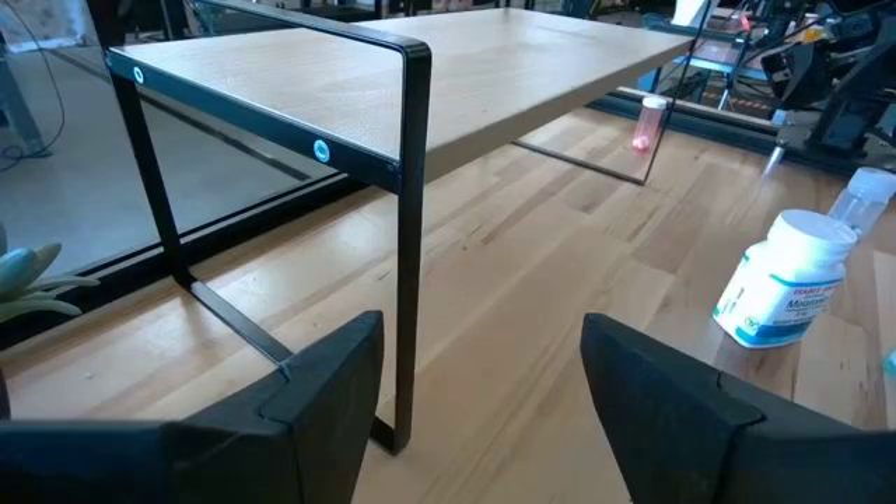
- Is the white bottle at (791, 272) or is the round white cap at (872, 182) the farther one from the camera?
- The white bottle
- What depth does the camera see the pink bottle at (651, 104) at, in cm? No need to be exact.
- 56 cm
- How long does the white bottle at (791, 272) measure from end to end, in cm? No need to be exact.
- 9 cm
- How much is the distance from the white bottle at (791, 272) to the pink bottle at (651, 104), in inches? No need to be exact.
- 15 in
